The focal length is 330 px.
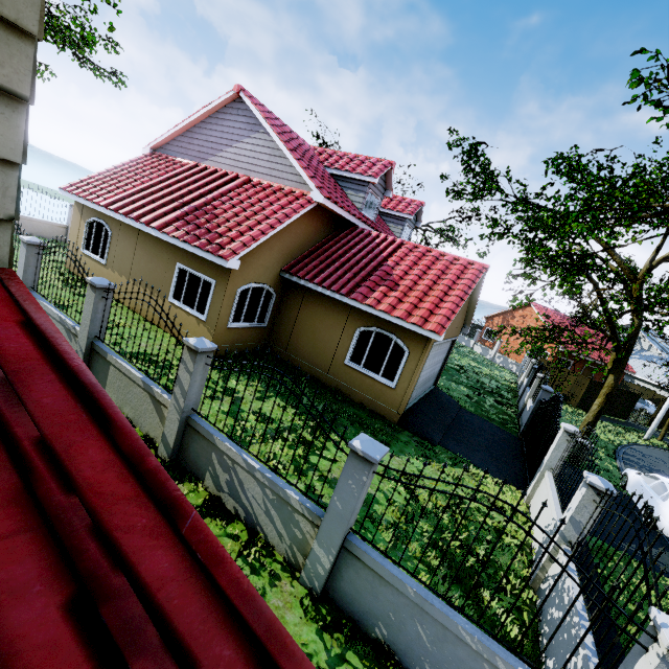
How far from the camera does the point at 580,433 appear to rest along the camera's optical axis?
868 centimetres

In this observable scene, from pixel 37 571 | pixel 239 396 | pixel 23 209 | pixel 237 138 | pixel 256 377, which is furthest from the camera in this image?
pixel 23 209

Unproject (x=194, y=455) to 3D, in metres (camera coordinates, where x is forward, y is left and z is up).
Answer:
(5.93, 2.47, -2.14)

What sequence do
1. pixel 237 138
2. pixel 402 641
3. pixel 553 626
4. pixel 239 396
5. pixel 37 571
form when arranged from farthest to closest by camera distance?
pixel 237 138 > pixel 239 396 > pixel 553 626 > pixel 402 641 > pixel 37 571

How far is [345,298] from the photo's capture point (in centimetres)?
1130

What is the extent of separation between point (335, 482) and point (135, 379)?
15.1 feet

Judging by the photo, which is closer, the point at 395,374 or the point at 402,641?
the point at 402,641

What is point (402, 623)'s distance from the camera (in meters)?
4.20

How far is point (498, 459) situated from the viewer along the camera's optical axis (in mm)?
11422

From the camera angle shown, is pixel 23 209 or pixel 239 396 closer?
pixel 239 396

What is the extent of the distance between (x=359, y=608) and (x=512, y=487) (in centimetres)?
714

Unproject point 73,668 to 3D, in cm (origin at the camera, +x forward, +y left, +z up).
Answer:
(65, 50, -64)

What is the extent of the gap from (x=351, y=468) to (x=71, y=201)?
6063cm

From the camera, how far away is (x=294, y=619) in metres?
4.30

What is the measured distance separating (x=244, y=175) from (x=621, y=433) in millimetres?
28204

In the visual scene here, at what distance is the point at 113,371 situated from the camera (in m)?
7.05

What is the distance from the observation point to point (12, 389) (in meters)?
1.05

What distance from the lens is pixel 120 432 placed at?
111 cm

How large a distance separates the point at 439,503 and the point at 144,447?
809cm

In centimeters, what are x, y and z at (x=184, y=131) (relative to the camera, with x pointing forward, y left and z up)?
(1559, 699, 947)

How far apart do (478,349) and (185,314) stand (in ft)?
106

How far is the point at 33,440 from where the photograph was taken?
3.11ft
